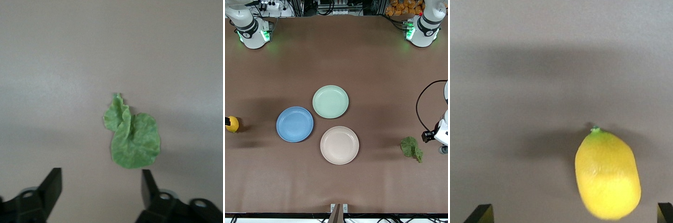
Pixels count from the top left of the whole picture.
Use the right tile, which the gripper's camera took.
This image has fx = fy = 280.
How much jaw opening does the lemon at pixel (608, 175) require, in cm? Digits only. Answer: 6
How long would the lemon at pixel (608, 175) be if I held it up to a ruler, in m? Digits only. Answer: 0.09
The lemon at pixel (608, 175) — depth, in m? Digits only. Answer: 0.24
